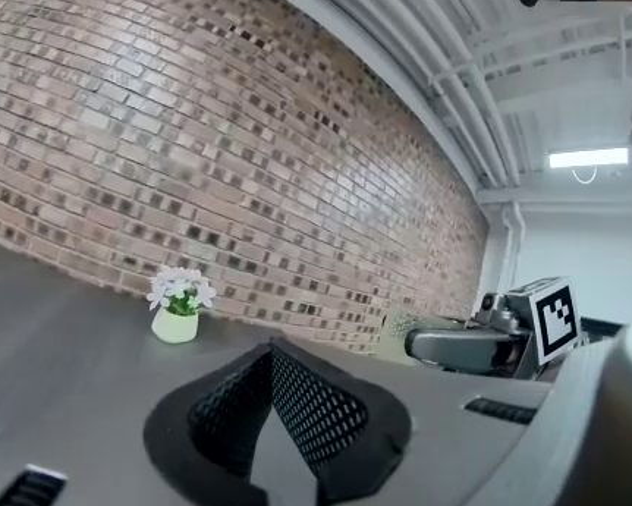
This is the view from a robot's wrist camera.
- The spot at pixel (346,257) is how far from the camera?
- 1195 mm
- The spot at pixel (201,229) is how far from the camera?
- 739 mm
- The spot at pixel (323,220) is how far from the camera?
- 1069 mm
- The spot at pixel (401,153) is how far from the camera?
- 1397 mm
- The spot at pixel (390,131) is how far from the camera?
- 1316 mm
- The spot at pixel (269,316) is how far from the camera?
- 965 mm
